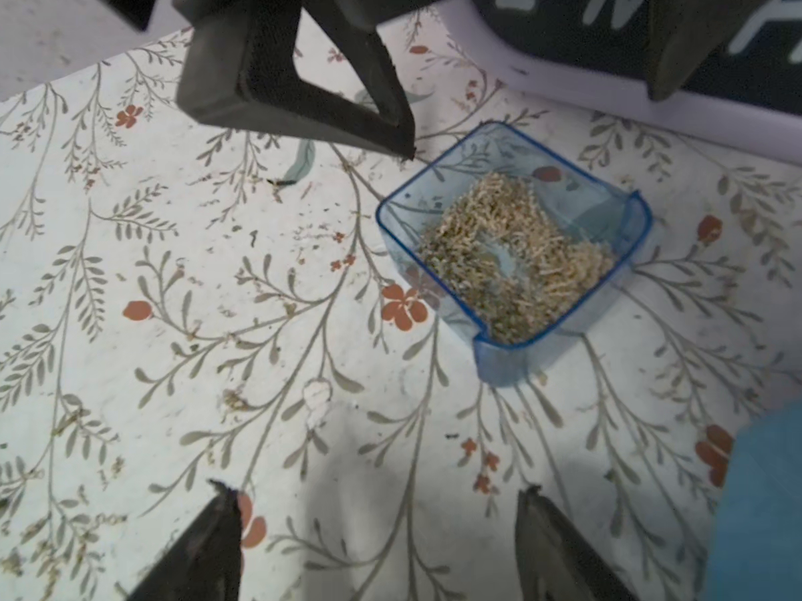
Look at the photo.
What's the lateral misalignment of the black sign at pixel [786, 104] relative to the jaws?
right by 112 millimetres

Determine the lateral and vertical displacement of the end effector required to align it with the tray at pixel [511, 251] in the gripper frame.
right by 42 millimetres; up by 28 millimetres

How much more must the gripper move forward for its fingers to be level with the tray at pixel [511, 251]?
70 millimetres

would 100 millimetres of forward travel leave the gripper short of the black sign at pixel [786, 104]
no

